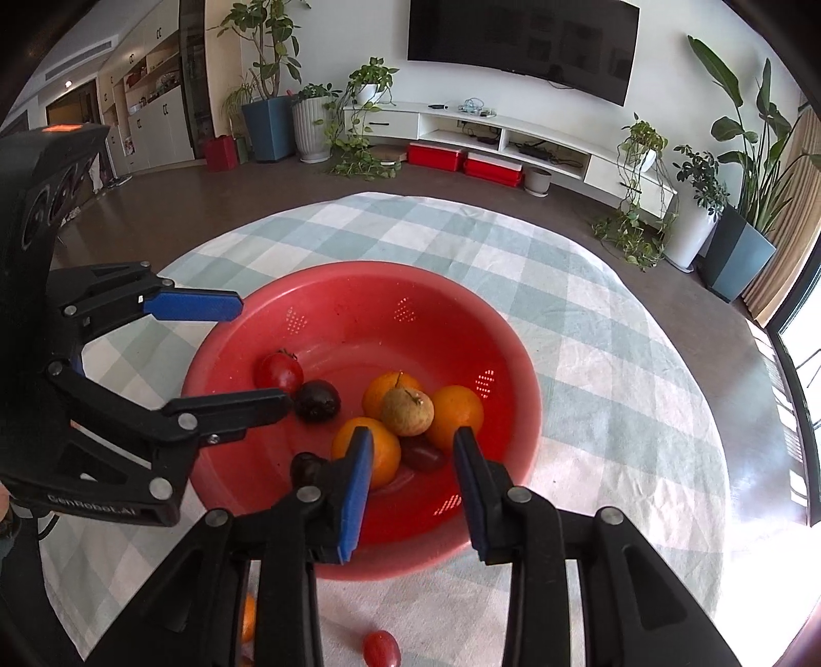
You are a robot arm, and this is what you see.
The horizontal direction the brown pear must move in the image to reach the tomato @ 277,371 is left.
the brown pear is the destination; in depth from the camera, the red perforated plastic bowl @ 354,320 goes closer
From the tomato @ 277,371, the spot where the red perforated plastic bowl @ 354,320 is lies, in the camera's frame, 1.6 in to the right, 1.4 in up and 1.8 in forward.
